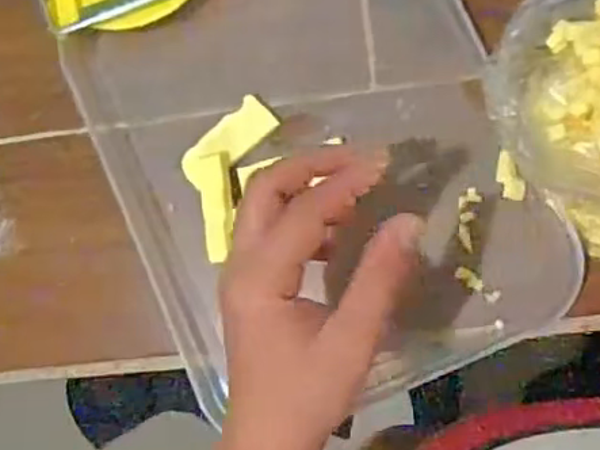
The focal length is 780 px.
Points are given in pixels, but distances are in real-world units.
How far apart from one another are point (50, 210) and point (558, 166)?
0.33 meters

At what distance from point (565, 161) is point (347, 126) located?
0.14 m

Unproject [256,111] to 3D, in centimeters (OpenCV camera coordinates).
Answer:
(-2.6, -7.2, 49.4)

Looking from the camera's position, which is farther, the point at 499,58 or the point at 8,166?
the point at 8,166

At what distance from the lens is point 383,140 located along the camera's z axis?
0.48 m

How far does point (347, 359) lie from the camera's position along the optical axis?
0.33 meters

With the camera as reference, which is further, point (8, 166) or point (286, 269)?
point (8, 166)

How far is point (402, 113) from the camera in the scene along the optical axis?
47.4cm

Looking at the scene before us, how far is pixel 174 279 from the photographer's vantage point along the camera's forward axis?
0.50 meters

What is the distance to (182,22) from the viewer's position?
507mm

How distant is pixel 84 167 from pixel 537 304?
0.968 ft

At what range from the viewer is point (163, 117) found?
517mm

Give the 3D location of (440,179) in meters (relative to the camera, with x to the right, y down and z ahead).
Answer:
(0.086, -0.028, 0.469)

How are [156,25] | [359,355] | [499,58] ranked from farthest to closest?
[156,25]
[499,58]
[359,355]

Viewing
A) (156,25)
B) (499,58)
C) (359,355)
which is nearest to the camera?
(359,355)

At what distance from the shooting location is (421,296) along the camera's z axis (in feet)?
1.53

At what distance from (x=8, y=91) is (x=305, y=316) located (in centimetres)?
31.4

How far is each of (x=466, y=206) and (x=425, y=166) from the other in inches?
1.37

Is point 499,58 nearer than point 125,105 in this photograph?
Yes

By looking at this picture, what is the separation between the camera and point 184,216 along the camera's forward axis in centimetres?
51.1

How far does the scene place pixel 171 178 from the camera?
1.678 feet

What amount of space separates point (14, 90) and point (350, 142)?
0.23 m

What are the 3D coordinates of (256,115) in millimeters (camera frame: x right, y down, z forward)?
(-26, -69, 494)
